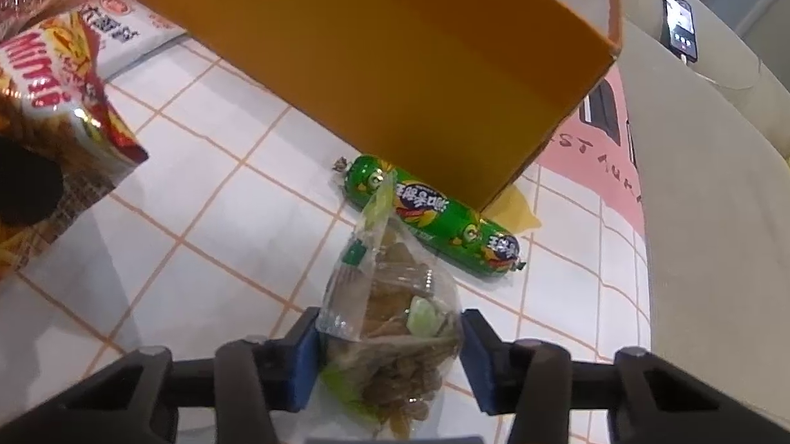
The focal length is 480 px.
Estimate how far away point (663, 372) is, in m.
0.078
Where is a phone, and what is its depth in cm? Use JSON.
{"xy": [678, 23], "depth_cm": 75.0}
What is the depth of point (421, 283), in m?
0.119
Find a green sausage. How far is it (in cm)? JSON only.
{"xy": [450, 227], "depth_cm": 20.4}
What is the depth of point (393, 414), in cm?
13.6
